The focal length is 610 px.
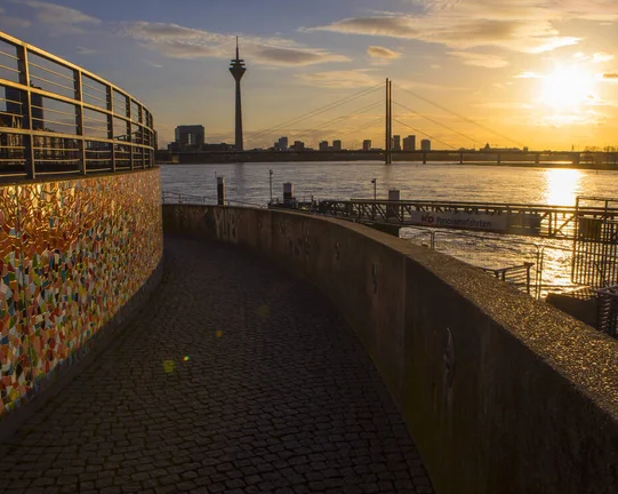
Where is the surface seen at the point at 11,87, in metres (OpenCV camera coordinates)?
(-3.00, -1.61, 6.15)

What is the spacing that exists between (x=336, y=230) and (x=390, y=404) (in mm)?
4682

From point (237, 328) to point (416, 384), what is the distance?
14.6 feet

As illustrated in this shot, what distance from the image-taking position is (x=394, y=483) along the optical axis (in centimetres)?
463

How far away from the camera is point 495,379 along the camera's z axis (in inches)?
128

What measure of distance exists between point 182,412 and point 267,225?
11.2 m

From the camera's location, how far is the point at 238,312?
33.9ft

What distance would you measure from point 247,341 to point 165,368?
1.49 m

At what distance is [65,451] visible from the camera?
5.15 metres

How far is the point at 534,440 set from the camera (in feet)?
8.72

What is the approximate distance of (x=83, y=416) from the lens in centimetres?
590

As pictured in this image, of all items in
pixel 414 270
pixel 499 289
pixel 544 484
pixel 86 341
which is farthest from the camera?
pixel 86 341

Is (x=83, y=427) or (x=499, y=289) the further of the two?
(x=83, y=427)

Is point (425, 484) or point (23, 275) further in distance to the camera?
point (23, 275)

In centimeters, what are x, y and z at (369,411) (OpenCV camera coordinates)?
(60, 163, 601)

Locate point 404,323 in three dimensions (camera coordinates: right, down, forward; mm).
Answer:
(923, 731, 5817)

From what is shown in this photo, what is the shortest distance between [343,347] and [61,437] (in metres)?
3.86

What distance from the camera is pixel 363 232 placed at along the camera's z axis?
877 cm

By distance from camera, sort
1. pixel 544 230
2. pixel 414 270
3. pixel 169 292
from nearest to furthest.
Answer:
pixel 414 270, pixel 169 292, pixel 544 230

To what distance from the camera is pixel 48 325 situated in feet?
21.3

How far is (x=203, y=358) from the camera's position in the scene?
7.72 meters

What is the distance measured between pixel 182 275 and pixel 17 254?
837cm

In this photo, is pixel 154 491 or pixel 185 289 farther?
pixel 185 289
